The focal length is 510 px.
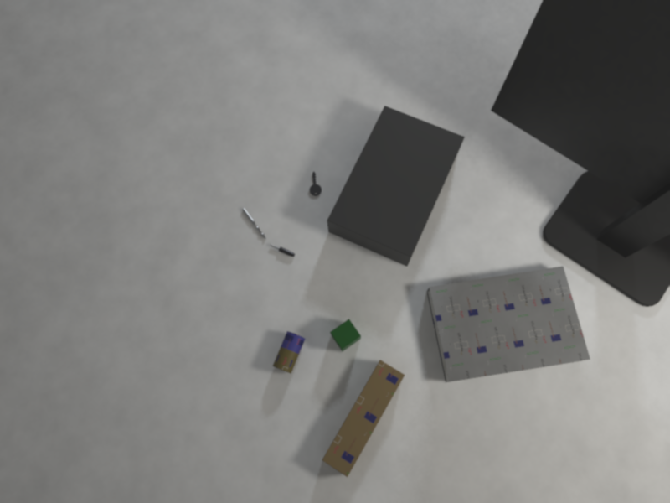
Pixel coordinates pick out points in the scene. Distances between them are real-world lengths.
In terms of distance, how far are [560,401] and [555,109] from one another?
45.5cm

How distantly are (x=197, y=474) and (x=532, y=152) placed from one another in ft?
2.641

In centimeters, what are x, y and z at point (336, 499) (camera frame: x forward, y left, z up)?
(78.8, -0.2, -38.3)

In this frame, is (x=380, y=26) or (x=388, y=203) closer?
(x=388, y=203)

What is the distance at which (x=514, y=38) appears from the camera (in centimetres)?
101.6

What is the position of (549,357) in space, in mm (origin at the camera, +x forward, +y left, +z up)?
(805, -339, -167)

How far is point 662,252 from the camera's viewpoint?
2.862 ft

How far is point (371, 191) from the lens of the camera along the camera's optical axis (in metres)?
0.865

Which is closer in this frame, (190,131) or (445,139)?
(445,139)

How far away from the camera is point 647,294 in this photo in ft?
2.797

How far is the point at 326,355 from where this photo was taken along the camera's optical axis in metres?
0.851

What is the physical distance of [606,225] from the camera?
889mm

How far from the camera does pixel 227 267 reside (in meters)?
0.900

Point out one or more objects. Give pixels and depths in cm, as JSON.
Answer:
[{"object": "box", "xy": [363, 418], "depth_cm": 78.6}, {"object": "battery", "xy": [289, 352], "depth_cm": 82.2}, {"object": "block", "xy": [345, 334], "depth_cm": 81.7}]

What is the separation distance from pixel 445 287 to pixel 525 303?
13.1 centimetres

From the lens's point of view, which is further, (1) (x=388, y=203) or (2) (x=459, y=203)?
(2) (x=459, y=203)

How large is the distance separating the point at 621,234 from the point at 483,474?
1.452 ft

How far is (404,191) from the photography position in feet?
2.833
